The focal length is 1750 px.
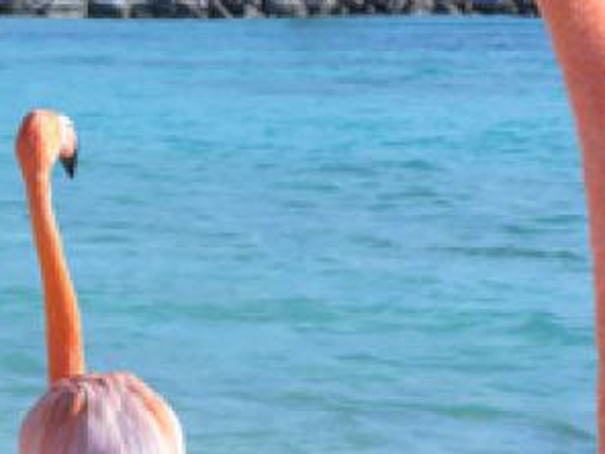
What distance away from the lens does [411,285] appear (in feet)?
37.3

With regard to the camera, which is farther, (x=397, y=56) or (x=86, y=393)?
(x=397, y=56)

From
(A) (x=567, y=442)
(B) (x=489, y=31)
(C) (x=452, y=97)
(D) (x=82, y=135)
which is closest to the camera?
(A) (x=567, y=442)

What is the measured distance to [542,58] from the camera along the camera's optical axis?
1454 inches

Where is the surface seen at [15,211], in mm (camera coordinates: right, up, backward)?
(-2384, 128, -14434)

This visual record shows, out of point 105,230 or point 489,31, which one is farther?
point 489,31

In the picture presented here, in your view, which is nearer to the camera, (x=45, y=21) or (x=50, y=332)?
(x=50, y=332)

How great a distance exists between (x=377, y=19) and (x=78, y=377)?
5554 cm

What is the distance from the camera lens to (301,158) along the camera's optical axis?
734 inches

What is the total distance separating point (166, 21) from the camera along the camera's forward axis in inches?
2161

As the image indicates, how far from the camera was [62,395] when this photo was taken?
14.3 ft

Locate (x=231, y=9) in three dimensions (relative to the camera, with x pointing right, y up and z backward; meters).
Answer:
(-2.34, 7.22, -58.00)

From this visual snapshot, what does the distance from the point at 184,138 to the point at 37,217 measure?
15495 mm

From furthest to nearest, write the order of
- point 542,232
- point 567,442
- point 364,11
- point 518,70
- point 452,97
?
point 364,11 > point 518,70 > point 452,97 > point 542,232 > point 567,442

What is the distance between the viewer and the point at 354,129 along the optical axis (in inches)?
857

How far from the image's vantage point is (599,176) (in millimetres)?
2065

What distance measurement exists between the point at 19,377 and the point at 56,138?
11.7ft

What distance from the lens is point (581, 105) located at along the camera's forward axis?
2.07 metres

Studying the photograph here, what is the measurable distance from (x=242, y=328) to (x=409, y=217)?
4.38 m

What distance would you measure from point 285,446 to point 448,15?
57829 millimetres

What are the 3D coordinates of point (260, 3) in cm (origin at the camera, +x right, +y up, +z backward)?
(-140, 748, -5851)

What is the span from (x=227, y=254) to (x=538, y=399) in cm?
431

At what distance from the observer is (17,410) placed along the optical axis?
812 cm
